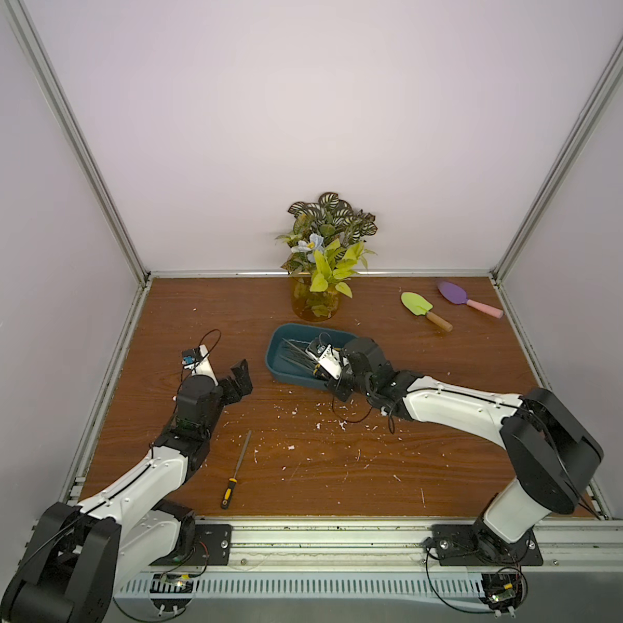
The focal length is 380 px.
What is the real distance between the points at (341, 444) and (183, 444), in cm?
39.5
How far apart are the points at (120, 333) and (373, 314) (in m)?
0.779
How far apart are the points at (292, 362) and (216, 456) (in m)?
0.302
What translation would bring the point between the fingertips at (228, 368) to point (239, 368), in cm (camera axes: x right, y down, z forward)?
4.0, -1.4, -8.8
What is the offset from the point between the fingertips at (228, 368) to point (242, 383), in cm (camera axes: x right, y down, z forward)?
4.7, 1.8, -8.7
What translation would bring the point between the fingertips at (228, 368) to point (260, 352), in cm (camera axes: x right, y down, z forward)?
6.7, -2.7, 9.1
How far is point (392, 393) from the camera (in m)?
0.651
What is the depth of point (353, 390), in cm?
75.9
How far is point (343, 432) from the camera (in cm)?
90.6
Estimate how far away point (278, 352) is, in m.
1.042
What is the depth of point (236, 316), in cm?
113.1
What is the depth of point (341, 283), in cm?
92.1
